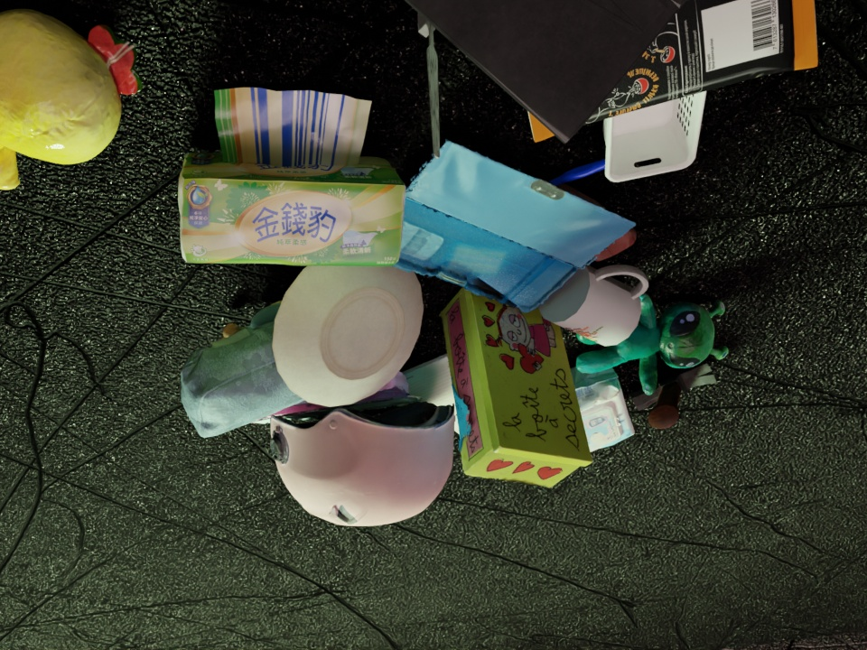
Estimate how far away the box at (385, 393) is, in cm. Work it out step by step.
Endpoints: (254, 422), (408, 390)
Physical span ≈ 20.6 cm
Span in the image = √((408 - 254)² + (422 - 390)²) = 157 px
Focal length ≈ 830 px
Depth = focal length · physical span / span in the image = 830 · 20.6 / 157 = 108.9 cm
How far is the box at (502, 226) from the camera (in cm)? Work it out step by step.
Endpoints: (410, 183), (594, 260)
Physical span ≈ 20.3 cm
Span in the image = √((594 - 410)² + (260 - 183)²) = 199 px
Depth = focal length · physical span / span in the image = 830 · 20.3 / 199 = 84.7 cm
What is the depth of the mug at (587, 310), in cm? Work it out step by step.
Endpoints: (539, 308), (641, 308)
Physical span ≈ 11.5 cm
Span in the image = 641 - 539 = 102 px
Depth = focal length · physical span / span in the image = 830 · 11.5 / 102 = 93.6 cm
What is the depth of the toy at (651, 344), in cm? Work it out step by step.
Endpoints: (580, 372), (721, 303)
Physical span ≈ 19.1 cm
Span in the image = √((721 - 580)² + (372 - 303)²) = 157 px
Depth = focal length · physical span / span in the image = 830 · 19.1 / 157 = 101.0 cm
